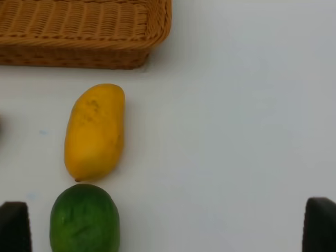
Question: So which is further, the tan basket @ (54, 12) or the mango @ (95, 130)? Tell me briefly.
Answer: The farther one is the tan basket.

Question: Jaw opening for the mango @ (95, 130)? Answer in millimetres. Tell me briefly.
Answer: Close to 58 mm.

